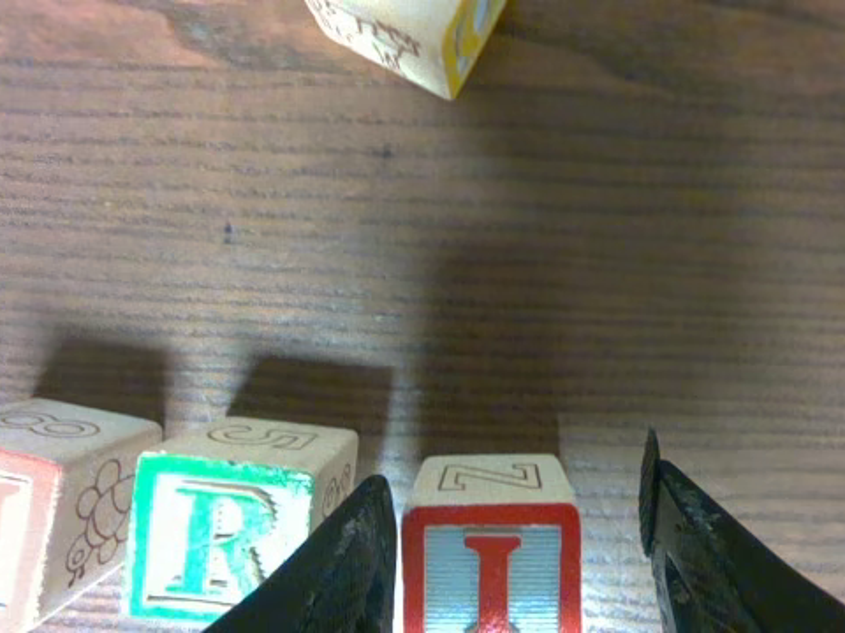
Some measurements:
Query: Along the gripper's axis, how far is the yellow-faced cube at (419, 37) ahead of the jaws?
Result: The yellow-faced cube at (419, 37): 35 millimetres.
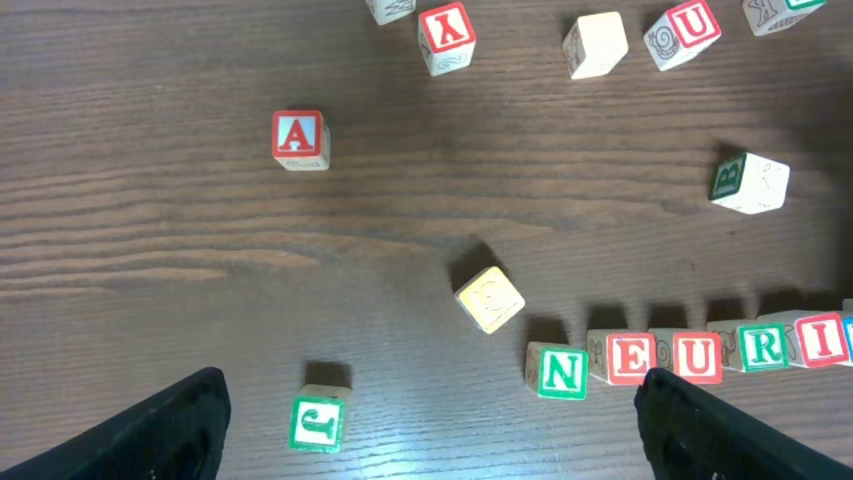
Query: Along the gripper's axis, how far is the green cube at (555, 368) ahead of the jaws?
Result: The green cube at (555, 368): 128 millimetres.
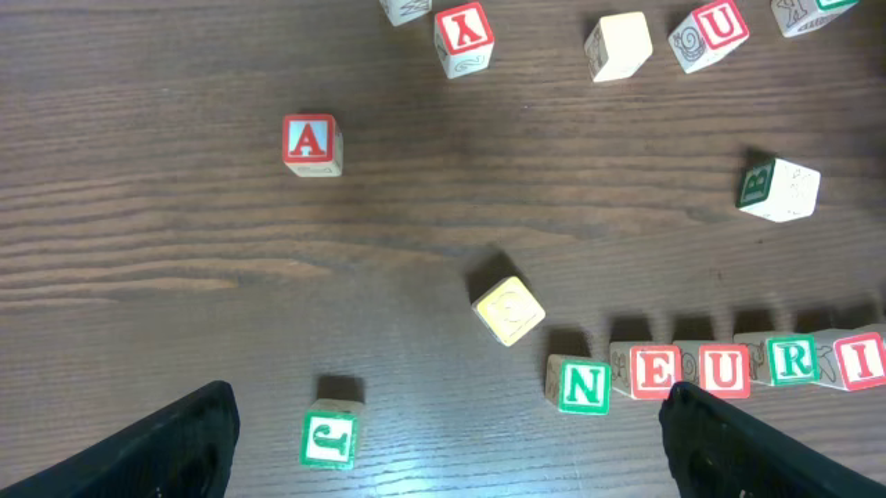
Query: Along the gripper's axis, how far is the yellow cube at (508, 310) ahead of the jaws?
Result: The yellow cube at (508, 310): 148 millimetres.
